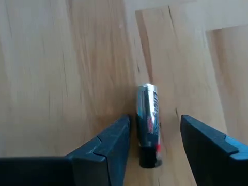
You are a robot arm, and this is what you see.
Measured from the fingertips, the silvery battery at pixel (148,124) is 0.9 centimetres away.
